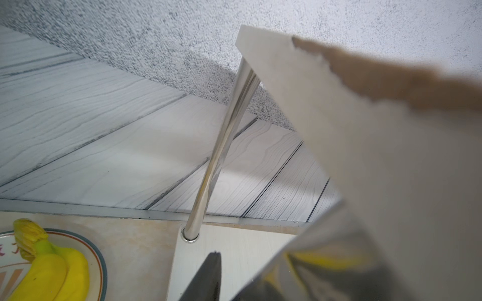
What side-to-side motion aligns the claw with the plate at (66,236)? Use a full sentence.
Relative to the jaws, the side-to-side position of the plate at (66,236) is 26.6 cm left.
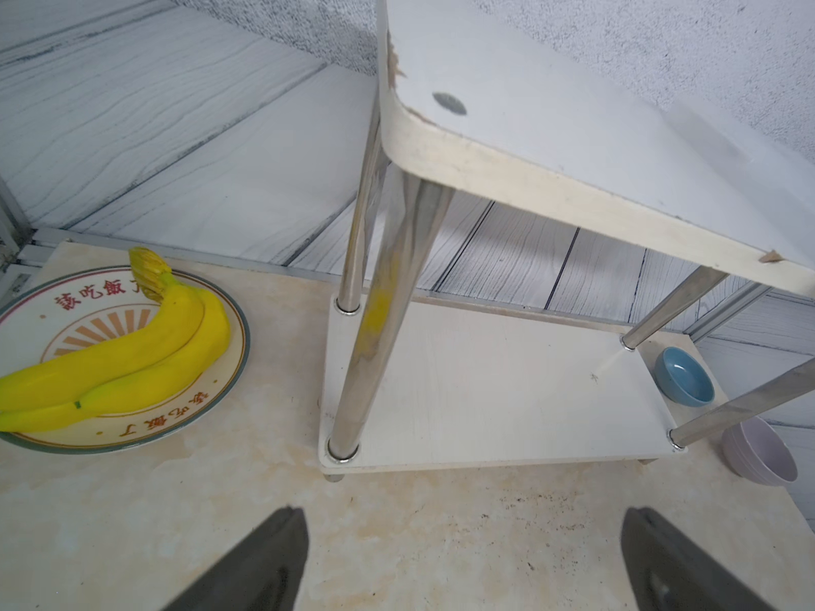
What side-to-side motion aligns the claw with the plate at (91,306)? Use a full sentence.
Relative to the jaws, the side-to-side position of the plate at (91,306) is 36.5 cm left.
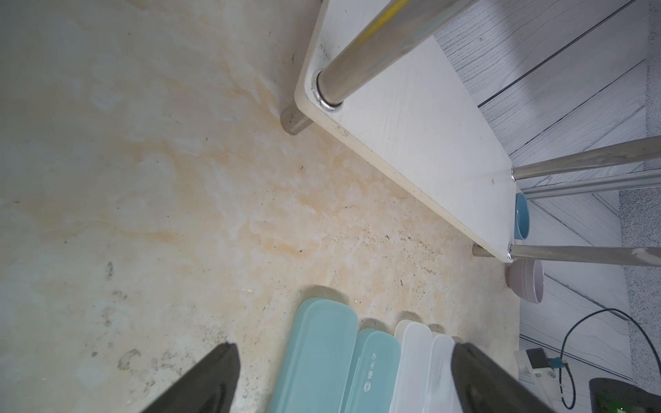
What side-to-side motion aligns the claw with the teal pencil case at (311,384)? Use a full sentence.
Relative to the jaws, the side-to-side position of the teal pencil case at (311,384) is 2.6 cm left.
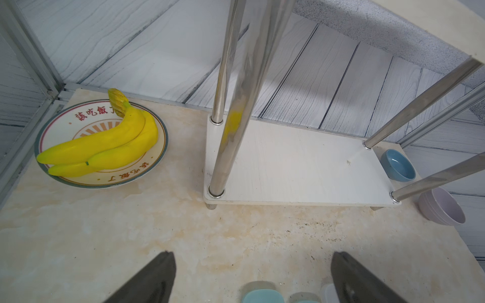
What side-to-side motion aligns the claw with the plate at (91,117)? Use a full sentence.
Relative to the jaws, the side-to-side position of the plate at (91,117) is 31.5 cm left.
